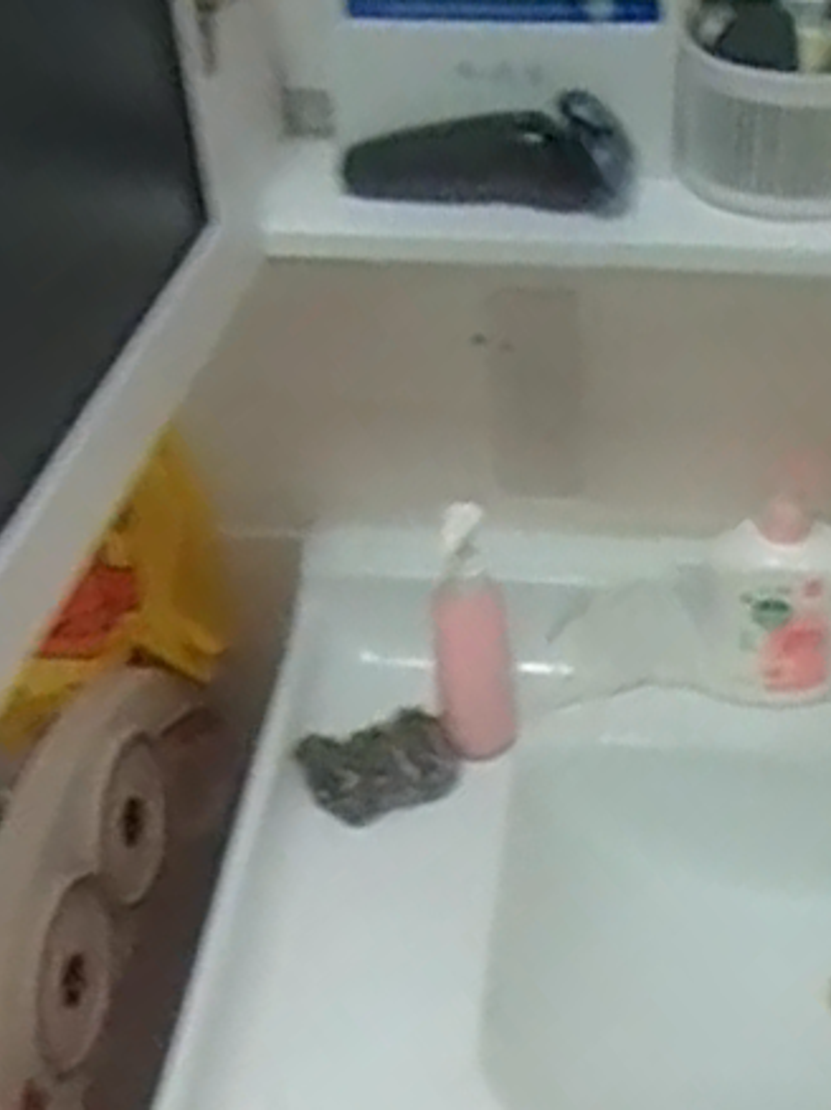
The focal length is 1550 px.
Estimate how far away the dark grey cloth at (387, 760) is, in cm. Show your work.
Edge pixels: (309, 791), (451, 742)
Actual size ≈ 9.6 cm
Size in pixels = √((451 − 309)² + (791 − 742)²) = 150 px
Distance from the camera = focal length × actual size / size in pixels = 1550 × 9.6 / 150 = 99.2 cm
